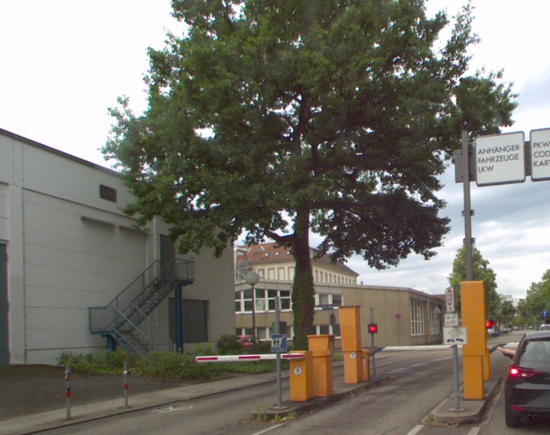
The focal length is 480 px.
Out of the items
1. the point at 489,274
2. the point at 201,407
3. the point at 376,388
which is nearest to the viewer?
the point at 201,407

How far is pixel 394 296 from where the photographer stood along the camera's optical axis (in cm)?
3772

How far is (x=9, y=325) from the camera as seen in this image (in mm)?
18855

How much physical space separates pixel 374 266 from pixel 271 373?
35.7 feet

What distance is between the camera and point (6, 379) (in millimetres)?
15099

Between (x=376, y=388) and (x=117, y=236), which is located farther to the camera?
(x=117, y=236)

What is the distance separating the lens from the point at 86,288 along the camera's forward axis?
21.8m

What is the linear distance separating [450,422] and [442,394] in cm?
331

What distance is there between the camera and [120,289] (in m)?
23.2

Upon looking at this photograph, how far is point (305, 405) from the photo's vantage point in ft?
29.0

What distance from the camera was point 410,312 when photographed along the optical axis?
129 ft

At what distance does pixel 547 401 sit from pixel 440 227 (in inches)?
631

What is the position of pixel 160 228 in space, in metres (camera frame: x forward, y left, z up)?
(25.75, 5.21, -0.70)

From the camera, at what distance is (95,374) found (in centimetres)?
1661

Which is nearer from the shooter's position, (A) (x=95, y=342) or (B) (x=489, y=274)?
(A) (x=95, y=342)

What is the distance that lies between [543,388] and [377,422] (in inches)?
110

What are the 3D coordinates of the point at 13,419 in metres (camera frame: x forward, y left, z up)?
(10.37, 5.00, -3.97)

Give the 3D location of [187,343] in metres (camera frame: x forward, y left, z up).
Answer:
(25.96, 4.38, -6.45)

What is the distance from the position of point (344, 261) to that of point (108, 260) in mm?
12314

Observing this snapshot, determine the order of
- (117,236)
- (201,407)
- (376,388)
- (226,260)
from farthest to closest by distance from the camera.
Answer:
(226,260) → (117,236) → (376,388) → (201,407)

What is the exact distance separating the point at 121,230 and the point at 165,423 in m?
15.9

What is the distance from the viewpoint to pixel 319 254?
26.8 metres

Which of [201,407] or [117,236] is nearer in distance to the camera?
[201,407]
